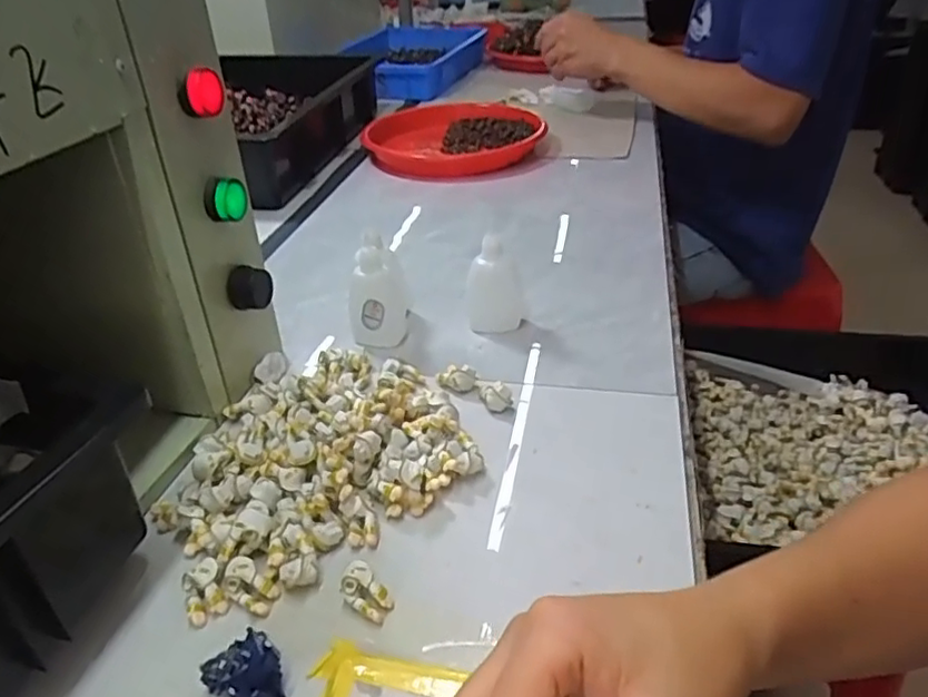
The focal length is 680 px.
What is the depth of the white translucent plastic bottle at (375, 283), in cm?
55.1
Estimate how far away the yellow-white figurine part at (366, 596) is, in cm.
34.4
